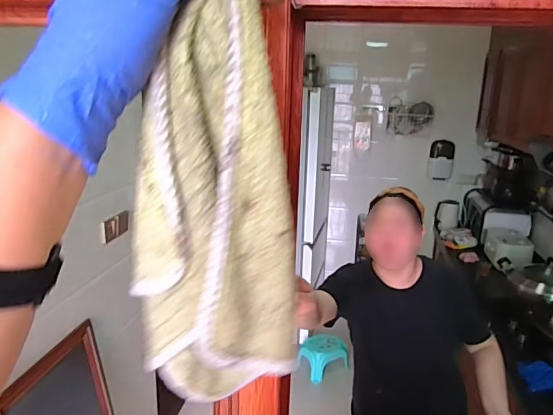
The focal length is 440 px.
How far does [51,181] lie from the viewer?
229 millimetres

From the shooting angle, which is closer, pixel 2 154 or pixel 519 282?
pixel 2 154

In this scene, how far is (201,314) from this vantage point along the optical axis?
0.26 m

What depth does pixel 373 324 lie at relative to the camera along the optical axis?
1435 millimetres

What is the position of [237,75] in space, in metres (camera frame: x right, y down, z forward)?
(-0.021, -0.072, 0.239)

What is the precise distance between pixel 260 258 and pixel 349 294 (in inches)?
47.25

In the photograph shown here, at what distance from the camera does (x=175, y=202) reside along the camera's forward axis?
0.27 metres

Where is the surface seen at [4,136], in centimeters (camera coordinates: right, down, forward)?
(-12.8, -3.4, 21.4)

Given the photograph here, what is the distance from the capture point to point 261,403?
41.7 centimetres

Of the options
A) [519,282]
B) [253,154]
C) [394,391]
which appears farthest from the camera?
[519,282]

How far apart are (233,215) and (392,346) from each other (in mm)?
1340

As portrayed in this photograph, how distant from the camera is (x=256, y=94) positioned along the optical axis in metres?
0.25

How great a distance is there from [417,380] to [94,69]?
1513mm

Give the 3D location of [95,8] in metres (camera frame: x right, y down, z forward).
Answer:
(-0.086, -0.095, 0.214)

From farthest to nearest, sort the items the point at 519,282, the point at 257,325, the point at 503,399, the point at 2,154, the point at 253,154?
the point at 519,282 > the point at 503,399 > the point at 257,325 > the point at 253,154 > the point at 2,154

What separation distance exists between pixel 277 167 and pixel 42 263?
13.7cm

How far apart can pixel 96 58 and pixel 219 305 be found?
15.1 cm

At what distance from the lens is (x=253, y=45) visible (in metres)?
0.24

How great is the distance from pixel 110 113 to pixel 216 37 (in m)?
0.07

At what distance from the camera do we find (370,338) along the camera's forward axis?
4.723ft

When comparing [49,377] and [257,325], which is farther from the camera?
[49,377]

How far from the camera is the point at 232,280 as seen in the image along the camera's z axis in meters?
0.27

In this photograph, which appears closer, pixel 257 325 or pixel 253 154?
pixel 253 154
